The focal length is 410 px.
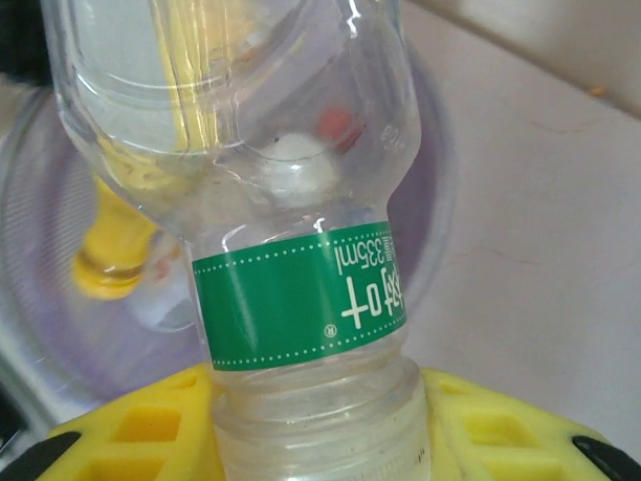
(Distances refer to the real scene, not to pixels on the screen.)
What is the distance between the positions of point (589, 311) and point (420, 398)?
17.66 inches

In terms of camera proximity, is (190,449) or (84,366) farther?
(84,366)

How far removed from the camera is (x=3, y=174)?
0.247 m

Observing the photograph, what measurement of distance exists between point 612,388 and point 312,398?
471 millimetres

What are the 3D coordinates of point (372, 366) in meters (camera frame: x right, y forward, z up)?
(0.009, 0.068, -0.021)

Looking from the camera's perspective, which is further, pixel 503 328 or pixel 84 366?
pixel 503 328

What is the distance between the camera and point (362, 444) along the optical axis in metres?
0.062

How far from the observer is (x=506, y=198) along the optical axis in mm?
477

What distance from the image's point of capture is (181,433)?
66 millimetres

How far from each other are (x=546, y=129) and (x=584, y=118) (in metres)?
0.047

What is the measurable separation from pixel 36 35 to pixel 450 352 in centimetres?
43.3

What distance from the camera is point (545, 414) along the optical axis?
69 millimetres

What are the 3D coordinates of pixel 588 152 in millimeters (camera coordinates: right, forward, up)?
(314, 479, 103)

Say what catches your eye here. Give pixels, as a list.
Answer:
- clear green-labelled bottle (260, 127)

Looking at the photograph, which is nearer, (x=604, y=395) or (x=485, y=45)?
(x=604, y=395)

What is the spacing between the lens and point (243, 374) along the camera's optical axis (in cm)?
6.6

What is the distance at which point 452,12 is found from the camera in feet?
1.837

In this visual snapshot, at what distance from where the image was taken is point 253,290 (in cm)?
6.5
